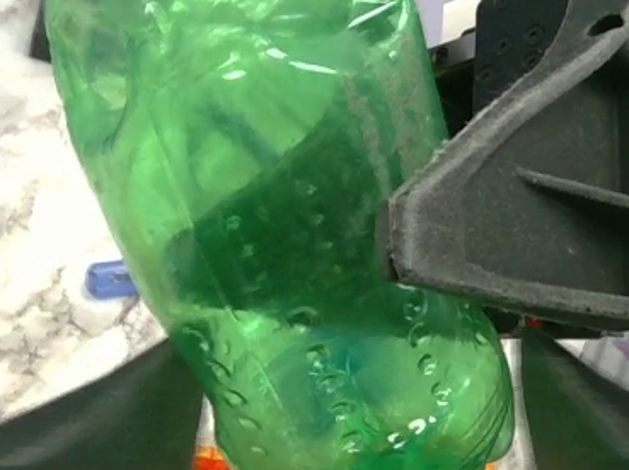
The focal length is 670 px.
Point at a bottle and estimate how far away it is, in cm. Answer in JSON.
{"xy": [244, 74], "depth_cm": 9.3}
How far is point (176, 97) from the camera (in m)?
0.094
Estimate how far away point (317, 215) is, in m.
0.105
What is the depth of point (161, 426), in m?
0.118
